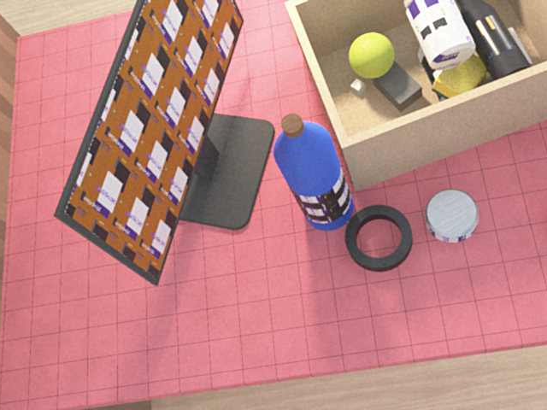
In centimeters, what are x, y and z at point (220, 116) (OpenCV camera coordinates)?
(-10.1, -16.7, 133.7)

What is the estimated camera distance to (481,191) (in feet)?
3.853

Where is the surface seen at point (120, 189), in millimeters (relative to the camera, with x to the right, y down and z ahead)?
(-210, -22, 972)

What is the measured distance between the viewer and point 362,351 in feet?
3.683

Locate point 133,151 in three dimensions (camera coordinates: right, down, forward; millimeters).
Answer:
(-195, -75, 990)

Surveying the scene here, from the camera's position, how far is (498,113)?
112.2 centimetres

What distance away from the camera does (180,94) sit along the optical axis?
3.598ft

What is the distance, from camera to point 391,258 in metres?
1.143

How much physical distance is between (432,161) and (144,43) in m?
0.533

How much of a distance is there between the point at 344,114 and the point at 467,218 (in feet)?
1.000

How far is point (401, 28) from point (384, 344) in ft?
1.948

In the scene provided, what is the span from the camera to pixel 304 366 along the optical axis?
1.135 m

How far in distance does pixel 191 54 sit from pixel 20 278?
54.8 centimetres

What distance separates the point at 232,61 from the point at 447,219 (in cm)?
53.8

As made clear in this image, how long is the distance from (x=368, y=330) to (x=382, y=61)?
0.456 meters

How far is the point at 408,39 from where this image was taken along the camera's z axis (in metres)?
1.312

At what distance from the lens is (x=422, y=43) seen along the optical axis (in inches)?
44.28

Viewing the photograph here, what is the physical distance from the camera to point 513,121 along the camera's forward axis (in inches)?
45.87
